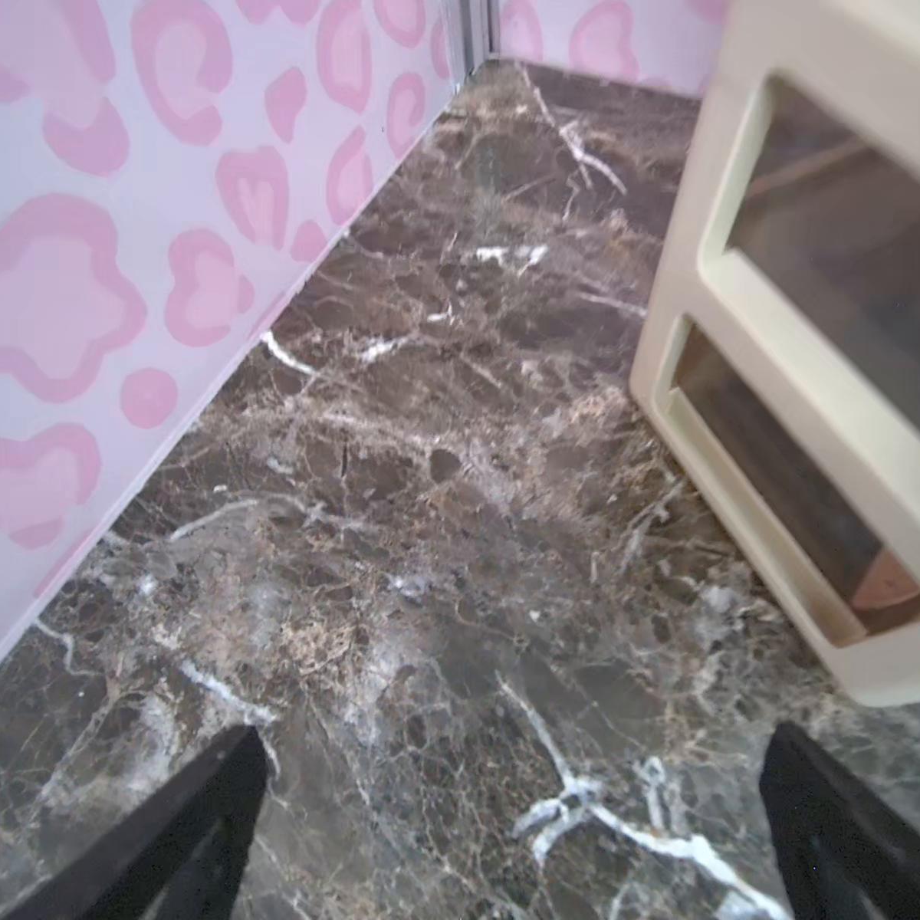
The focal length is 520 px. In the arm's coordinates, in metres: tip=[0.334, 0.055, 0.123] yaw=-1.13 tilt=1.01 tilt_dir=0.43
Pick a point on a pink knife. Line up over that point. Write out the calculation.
Pink knife: pixel (892, 591)
Spot straight below the gripper: (506, 771)
Error right in the image ≈ 0.122 m
Error up in the image ≈ 0.044 m
Image right, in the arm's axes = (cos(yaw), sin(yaw)) = (cos(-1.13), sin(-1.13)) = (0.427, -0.904)
Image up, in the arm's axes = (-sin(yaw), cos(yaw)) = (0.904, 0.427)
Move = error right * image right + error up * image up = 0.122 * (0.427, -0.904) + 0.044 * (0.904, 0.427) = (0.092, -0.091) m
Goal = tip + move = (0.334, 0.055) + (0.092, -0.091) = (0.426, -0.036) m
Length of the move = sqrt(0.092^2 + (-0.091)^2) = 0.129 m
Lined up to begin with (within 0.02 m)? 0.129 >= 0.02, so no
